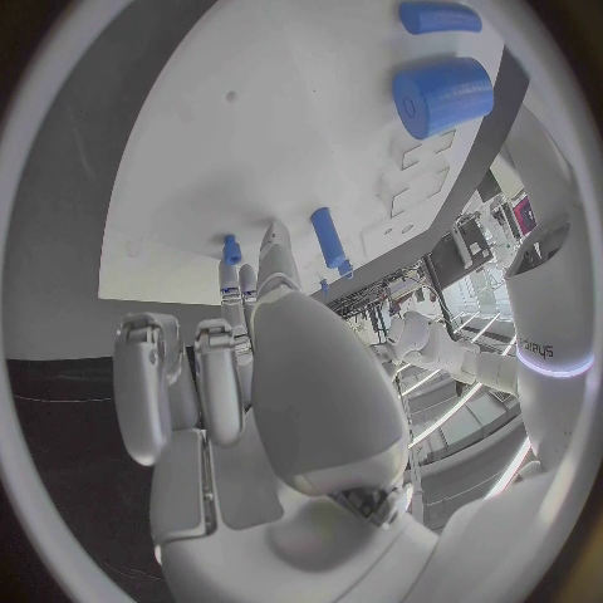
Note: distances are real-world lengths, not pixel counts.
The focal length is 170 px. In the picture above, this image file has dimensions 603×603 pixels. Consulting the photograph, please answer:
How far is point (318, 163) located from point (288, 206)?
0.119 feet

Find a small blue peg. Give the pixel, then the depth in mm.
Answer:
(230, 248), 114 mm

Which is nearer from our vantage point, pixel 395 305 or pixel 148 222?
pixel 148 222

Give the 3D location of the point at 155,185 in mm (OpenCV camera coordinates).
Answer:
(-74, -49, 63)

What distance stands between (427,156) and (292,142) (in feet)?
0.37

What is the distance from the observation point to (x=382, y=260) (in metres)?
0.40

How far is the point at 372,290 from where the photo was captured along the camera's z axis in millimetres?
754

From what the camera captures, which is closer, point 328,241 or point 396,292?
point 328,241

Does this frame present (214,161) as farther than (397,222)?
No

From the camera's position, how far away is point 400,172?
0.11 m

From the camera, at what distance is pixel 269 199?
11.0 centimetres

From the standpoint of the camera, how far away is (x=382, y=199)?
14.8 cm

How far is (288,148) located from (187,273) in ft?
0.42

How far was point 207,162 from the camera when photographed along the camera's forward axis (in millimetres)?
70

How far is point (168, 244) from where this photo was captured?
4.05 inches

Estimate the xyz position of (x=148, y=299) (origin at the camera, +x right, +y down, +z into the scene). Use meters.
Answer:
(-0.169, -0.001, 0.151)

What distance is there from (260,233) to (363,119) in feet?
0.34

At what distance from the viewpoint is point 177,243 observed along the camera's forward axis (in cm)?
10.6
